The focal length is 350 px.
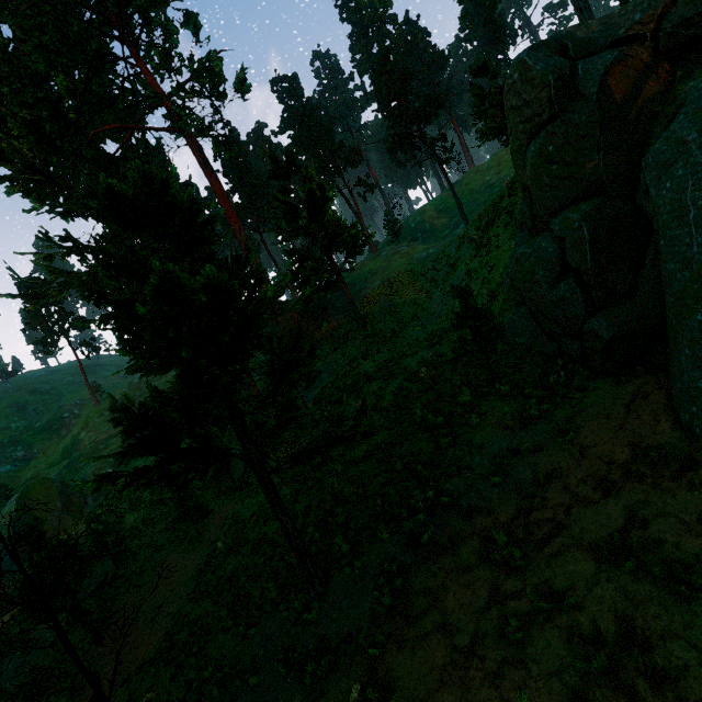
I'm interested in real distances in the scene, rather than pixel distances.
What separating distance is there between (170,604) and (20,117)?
44.0m

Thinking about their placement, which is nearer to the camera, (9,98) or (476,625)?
(476,625)

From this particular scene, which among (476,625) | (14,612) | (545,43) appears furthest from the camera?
(14,612)

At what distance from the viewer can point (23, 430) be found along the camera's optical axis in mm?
61438

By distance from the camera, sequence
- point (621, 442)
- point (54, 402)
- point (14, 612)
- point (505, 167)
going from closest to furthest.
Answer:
point (621, 442), point (14, 612), point (505, 167), point (54, 402)

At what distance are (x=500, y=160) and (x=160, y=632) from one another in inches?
2915

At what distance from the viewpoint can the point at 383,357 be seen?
22.5 meters

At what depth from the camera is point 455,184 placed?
219ft

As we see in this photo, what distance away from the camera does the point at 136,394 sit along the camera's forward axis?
61.8 meters

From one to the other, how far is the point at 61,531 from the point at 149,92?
3784 cm

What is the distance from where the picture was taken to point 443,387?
45.8ft

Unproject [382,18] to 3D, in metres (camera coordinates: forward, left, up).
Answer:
(63.78, -5.68, 60.49)

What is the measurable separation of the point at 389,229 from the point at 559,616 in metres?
53.6

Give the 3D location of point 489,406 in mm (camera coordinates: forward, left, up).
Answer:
(11492, -4543, -1814)

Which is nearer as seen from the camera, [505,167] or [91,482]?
[91,482]

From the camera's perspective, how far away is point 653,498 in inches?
271

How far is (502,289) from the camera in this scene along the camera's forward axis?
56.1 ft

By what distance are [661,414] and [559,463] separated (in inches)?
104

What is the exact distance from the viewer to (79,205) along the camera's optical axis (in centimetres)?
804

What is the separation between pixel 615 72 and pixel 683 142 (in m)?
5.35

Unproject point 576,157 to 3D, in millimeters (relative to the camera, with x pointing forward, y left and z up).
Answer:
(12477, -8012, 6882)

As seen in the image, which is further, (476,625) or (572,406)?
(572,406)

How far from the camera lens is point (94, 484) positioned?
587 centimetres
